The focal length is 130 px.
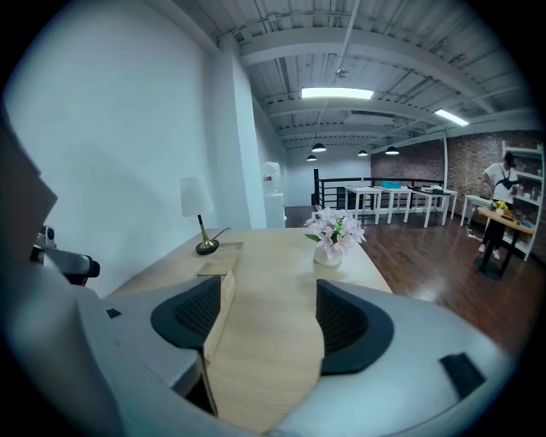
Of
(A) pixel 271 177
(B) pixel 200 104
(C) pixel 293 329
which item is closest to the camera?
(C) pixel 293 329

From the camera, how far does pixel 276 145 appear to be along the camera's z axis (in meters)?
3.566

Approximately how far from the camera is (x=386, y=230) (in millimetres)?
1954

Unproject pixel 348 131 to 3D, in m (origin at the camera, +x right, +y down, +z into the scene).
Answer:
(2.270, -2.566, 3.132)

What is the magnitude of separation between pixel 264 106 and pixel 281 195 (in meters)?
2.176

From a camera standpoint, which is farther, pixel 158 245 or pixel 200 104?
pixel 200 104

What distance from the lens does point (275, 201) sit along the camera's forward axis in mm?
1701

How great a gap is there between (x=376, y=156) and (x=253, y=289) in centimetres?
588.9

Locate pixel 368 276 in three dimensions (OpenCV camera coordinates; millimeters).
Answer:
(313, 195, 341)

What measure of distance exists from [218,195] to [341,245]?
3.463 feet

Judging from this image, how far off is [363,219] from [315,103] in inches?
106.50

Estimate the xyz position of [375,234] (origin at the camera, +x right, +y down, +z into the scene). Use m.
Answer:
(1.792, 0.312, 1.890)

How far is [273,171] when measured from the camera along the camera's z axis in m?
1.637

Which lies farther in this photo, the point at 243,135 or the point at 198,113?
the point at 243,135

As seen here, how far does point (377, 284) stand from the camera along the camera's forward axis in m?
0.301

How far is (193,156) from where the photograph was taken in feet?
2.586

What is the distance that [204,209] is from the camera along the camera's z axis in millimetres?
540

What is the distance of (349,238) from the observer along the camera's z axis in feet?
1.171

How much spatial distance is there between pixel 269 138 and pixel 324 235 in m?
3.186

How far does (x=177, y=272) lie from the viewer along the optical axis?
45.1cm

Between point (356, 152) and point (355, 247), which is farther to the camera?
point (356, 152)

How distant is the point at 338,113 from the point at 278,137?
6.328 feet

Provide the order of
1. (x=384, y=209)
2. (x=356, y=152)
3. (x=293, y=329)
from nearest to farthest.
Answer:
(x=293, y=329) < (x=384, y=209) < (x=356, y=152)
